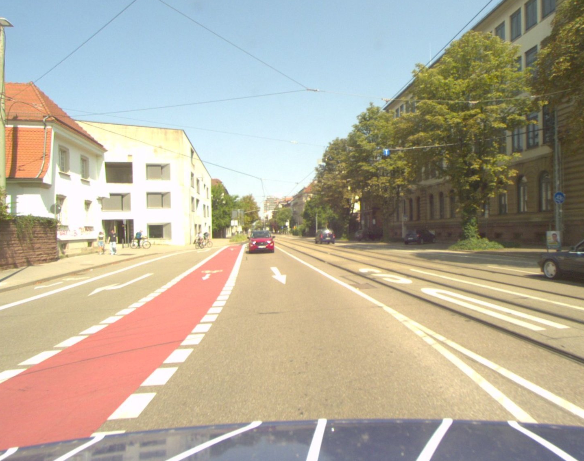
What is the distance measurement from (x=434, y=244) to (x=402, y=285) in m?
24.6

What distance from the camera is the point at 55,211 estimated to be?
22068 mm

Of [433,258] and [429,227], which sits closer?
[433,258]

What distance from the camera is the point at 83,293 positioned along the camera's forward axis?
11.6m

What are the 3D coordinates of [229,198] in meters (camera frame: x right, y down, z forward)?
(-12.50, -6.74, 78.53)

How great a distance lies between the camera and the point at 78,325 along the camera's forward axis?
300 inches

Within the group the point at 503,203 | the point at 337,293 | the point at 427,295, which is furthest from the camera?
the point at 503,203

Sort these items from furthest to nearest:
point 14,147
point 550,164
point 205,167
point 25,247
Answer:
1. point 205,167
2. point 550,164
3. point 14,147
4. point 25,247

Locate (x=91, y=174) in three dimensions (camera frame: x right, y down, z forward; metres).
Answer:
(-14.47, -4.09, 28.61)

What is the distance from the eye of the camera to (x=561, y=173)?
22271 millimetres

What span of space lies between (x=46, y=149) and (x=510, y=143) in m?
31.8

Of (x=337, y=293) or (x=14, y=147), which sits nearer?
(x=337, y=293)

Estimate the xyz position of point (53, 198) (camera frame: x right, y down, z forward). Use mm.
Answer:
(-13856, -1896, 23142)

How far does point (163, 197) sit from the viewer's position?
45013mm

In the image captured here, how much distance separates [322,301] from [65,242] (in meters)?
21.4

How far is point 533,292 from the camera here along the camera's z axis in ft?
28.1

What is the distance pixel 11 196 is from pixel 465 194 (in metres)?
27.1

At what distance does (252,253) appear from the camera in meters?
26.1

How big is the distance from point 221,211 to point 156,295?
66842 mm

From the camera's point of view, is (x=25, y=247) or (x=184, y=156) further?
(x=184, y=156)

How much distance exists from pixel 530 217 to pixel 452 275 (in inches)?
747

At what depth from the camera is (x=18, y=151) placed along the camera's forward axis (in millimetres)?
21829

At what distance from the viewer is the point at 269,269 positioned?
1609 centimetres
